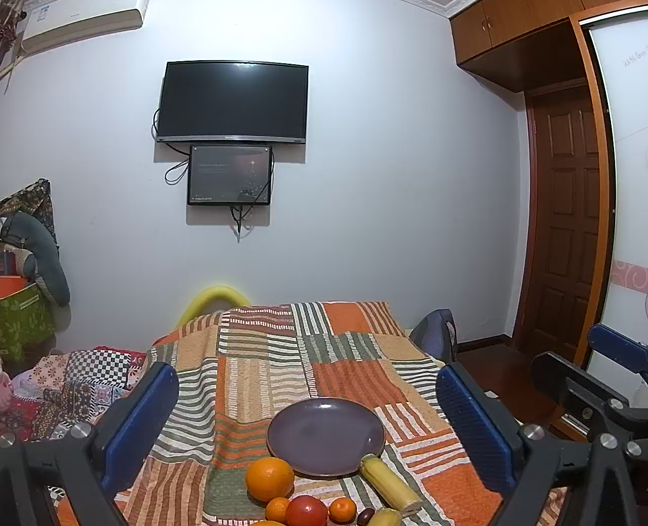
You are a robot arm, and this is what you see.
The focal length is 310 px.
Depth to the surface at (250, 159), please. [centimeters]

137.9 cm

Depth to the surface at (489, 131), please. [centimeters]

186.3 cm

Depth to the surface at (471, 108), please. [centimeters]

178.9 cm

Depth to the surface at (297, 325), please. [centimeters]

84.5 cm

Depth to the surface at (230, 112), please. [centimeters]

132.1 cm

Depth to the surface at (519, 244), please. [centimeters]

207.9 cm

